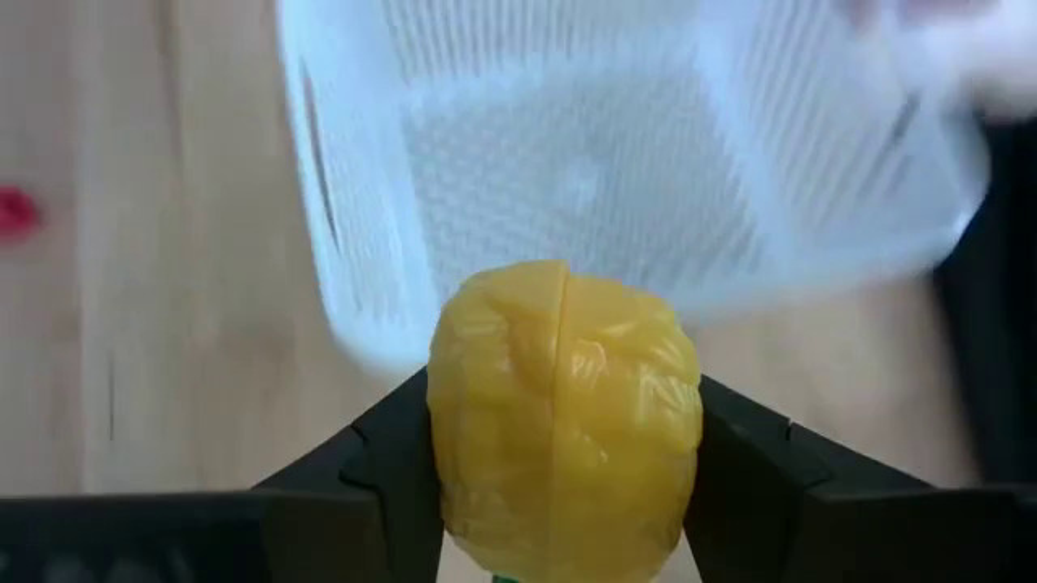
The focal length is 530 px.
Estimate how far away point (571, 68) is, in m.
0.25
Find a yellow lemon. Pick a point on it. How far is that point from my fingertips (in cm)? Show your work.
Where the fingertips would meet: at (567, 380), depth ≈ 10.9 cm
Yellow lemon: at (564, 373), depth ≈ 7.4 cm
Ahead = object depth - fingertip depth = 7.4 - 10.9 = -3.5 cm
Right of the fingertips ≈ -0.4 cm
Down from the fingertips ≈ -0.7 cm
Distance = sqrt(ahead^2 + right^2 + down^2) = sqrt((-3.5)^2 + (-0.4)^2 + (-0.7)^2) = 3.6 cm
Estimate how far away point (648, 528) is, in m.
0.08
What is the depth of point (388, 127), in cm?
24.1
